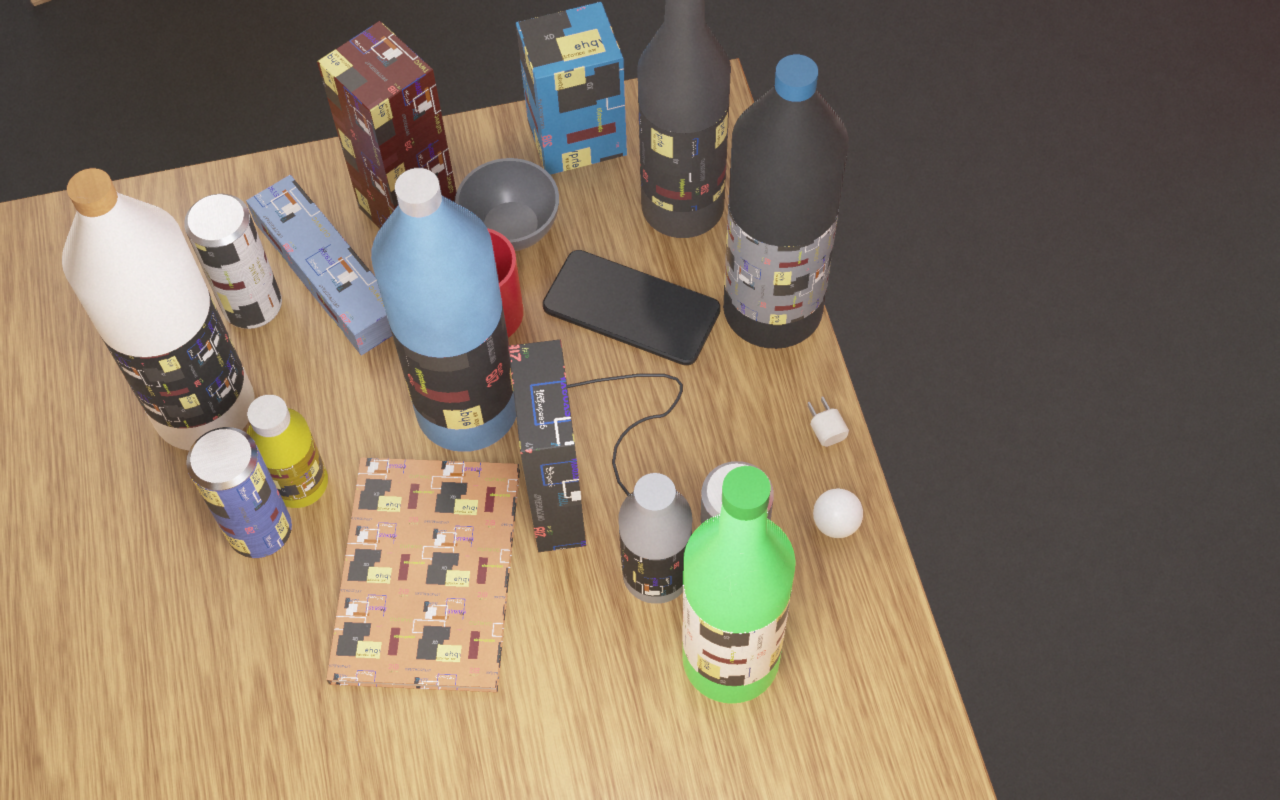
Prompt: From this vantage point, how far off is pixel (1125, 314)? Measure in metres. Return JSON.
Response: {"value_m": 2.45}

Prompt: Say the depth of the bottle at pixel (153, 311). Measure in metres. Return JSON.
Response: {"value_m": 1.19}

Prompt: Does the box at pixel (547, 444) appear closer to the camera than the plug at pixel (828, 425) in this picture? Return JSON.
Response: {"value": true}

